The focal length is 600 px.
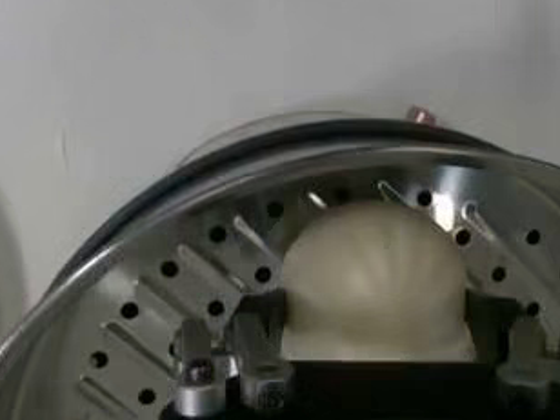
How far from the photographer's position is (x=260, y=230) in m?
0.259

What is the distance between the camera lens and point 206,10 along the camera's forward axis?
1.165 feet

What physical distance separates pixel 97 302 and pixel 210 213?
0.202ft

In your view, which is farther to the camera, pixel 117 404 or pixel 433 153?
pixel 117 404

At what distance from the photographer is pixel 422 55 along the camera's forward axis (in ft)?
1.213

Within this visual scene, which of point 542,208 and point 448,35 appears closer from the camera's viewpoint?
point 542,208

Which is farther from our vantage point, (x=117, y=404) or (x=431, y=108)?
(x=431, y=108)

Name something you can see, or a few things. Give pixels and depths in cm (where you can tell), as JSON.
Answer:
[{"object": "baozi", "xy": [373, 282]}, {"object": "perforated tray", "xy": [126, 357], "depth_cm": 26.6}]

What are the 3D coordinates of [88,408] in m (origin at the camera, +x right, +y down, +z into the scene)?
(-0.079, 0.082, 0.265)

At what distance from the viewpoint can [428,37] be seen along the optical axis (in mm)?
367

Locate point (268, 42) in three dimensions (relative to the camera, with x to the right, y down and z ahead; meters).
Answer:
(-0.006, -0.103, 0.362)

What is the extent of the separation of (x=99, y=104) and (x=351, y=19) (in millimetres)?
161

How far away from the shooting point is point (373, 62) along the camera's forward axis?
0.368m

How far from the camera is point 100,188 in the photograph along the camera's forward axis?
14.72 inches

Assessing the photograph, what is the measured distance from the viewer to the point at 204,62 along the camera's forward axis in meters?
0.362

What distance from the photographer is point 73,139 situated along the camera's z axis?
36.6cm

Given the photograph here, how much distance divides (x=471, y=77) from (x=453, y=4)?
0.048 meters

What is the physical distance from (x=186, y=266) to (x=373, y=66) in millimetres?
189
